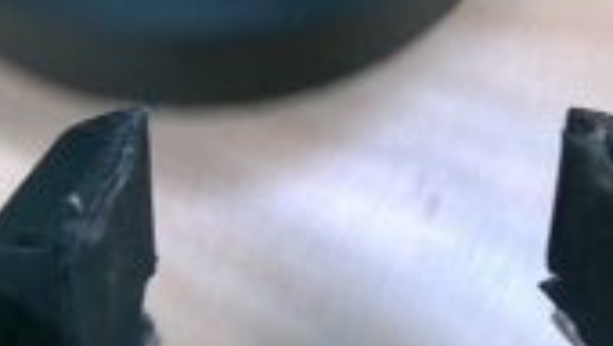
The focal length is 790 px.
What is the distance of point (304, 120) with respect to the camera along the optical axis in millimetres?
159

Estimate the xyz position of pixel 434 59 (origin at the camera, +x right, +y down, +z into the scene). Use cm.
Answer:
(2.7, -2.4, 16.6)

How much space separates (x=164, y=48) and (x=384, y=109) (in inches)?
1.91

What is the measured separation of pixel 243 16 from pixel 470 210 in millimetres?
63

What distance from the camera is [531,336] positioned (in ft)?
0.47

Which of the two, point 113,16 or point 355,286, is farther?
point 113,16

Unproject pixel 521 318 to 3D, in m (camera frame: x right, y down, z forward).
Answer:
(0.039, 0.026, 0.145)

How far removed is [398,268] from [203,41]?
0.06 metres

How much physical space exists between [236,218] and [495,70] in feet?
0.21

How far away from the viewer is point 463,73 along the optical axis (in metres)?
0.17

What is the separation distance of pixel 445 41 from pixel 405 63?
0.41 inches

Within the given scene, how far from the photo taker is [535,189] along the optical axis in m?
0.15

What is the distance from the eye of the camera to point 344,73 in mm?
161

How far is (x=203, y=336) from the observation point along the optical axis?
14.2 centimetres

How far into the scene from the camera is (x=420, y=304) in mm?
145

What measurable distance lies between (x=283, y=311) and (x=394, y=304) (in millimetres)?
20

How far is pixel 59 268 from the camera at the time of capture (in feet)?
0.23

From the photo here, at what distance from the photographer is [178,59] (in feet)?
0.46

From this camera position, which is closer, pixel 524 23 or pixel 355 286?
pixel 355 286

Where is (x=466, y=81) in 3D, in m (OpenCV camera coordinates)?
(0.033, -0.019, 0.164)
